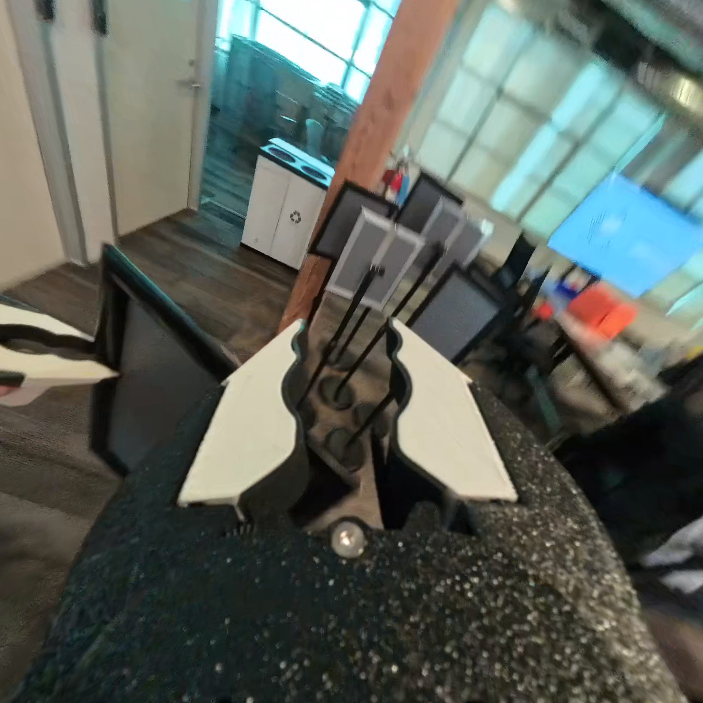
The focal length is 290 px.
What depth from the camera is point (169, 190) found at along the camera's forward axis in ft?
7.458

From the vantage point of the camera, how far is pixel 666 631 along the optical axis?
1617mm

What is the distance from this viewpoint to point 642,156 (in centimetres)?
448.7

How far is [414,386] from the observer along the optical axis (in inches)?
3.60

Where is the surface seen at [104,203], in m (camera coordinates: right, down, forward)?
(-1.389, -0.836, 1.662)

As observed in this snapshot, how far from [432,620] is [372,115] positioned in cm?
139.7

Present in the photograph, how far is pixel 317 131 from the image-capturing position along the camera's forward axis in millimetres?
2795

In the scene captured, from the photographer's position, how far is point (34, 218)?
1.411 meters

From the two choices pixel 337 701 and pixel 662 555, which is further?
pixel 662 555

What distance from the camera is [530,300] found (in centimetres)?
248.3

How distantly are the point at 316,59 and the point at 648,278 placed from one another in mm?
5857

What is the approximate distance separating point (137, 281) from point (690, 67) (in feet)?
19.891

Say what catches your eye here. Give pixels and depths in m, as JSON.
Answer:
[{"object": "panel", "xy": [152, 380], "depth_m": 0.264}, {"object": "reddish wooden post", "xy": [365, 152], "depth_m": 1.171}]

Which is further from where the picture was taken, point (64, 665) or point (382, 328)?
point (382, 328)

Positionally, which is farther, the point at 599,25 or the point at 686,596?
the point at 599,25

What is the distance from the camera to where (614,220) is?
12.699 feet

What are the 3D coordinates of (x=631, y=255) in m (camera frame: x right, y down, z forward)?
(3.857, -1.331, 4.070)

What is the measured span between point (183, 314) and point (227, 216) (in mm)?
3037
